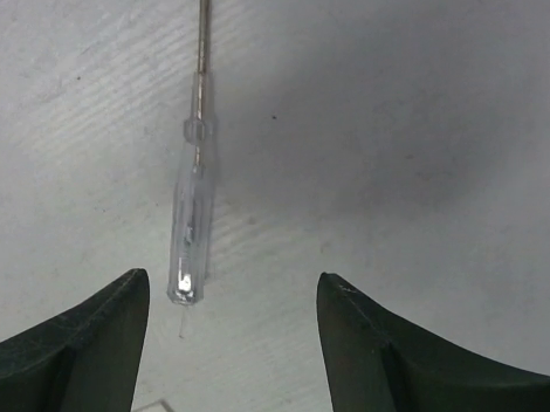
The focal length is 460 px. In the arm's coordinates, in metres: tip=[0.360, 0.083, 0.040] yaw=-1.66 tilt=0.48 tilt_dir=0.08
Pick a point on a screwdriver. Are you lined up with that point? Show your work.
Screwdriver: at (193, 189)
Where the gripper would land: (239, 238)
Gap right in the picture ≈ -0.017 m
Gap up in the picture ≈ 0.020 m
Picture right, in the arm's axes = (cos(yaw), sin(yaw)) = (cos(-1.66), sin(-1.66)) = (-0.089, -0.996)
Picture up, in the arm's axes = (-sin(yaw), cos(yaw)) = (0.996, -0.089)
Move = gap right × picture right + gap up × picture up = -0.017 × (-0.089, -0.996) + 0.020 × (0.996, -0.089) = (0.021, 0.015) m
Goal = tip + move = (0.360, 0.083) + (0.021, 0.015) = (0.381, 0.098) m
Length of the move = √(0.021² + 0.015²) = 0.026 m
Lined up (within 0.02 m)? 0.026 ≥ 0.02, so no
